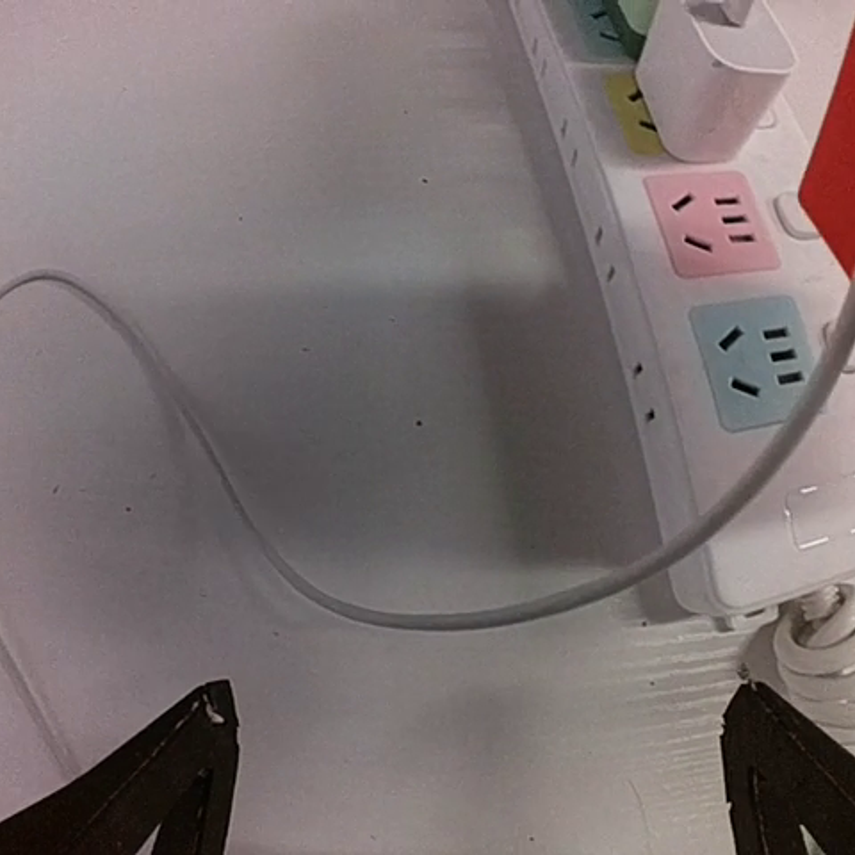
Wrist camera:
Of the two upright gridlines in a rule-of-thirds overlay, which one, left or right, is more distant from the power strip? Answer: left
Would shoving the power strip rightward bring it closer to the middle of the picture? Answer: no
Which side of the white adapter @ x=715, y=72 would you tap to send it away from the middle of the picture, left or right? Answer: left
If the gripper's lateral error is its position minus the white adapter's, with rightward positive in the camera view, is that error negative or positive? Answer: negative
